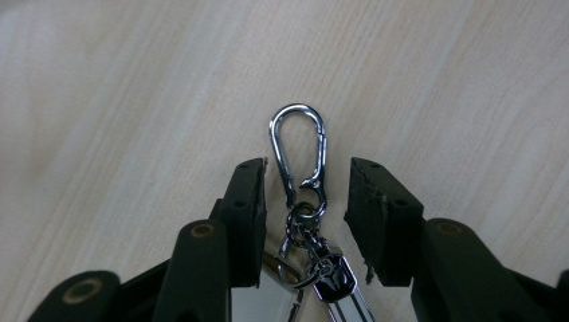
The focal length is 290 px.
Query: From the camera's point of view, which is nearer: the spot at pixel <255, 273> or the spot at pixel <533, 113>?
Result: Going with the spot at pixel <255, 273>.
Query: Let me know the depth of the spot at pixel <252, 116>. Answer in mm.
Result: I'd estimate 123 mm.
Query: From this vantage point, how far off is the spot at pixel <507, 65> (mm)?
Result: 119 mm from the camera.
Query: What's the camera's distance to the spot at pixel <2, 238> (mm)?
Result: Around 129 mm.
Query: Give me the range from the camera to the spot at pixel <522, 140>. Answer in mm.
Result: Its depth is about 120 mm.
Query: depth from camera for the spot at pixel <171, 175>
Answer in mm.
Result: Depth: 126 mm.
